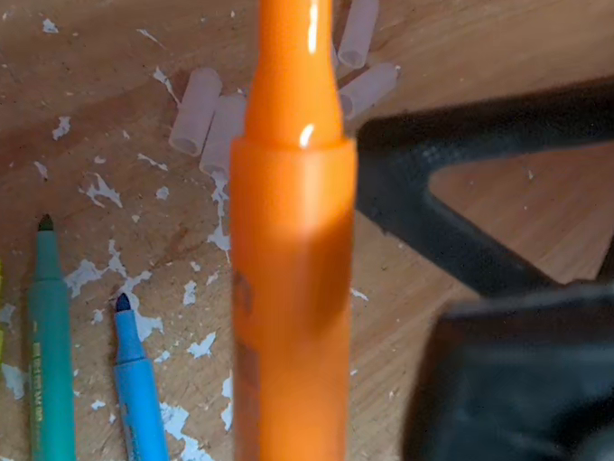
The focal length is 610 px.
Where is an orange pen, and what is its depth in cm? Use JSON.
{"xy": [294, 155], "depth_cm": 6.4}
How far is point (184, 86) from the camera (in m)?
0.288
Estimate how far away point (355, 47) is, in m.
0.327
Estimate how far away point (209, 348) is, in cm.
26.6
